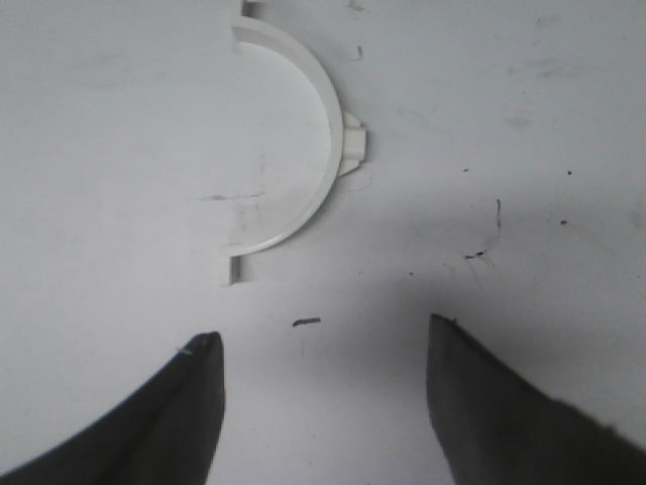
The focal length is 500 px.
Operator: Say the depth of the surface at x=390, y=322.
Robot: 0.271 metres from the camera.
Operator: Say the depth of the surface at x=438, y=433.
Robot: 0.112 metres from the camera.
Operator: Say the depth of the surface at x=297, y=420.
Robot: 0.269 metres from the camera.
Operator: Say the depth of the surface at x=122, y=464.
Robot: 0.066 metres from the camera.
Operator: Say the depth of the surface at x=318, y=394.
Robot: 0.270 metres from the camera.
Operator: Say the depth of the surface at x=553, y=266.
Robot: 0.272 metres from the camera.
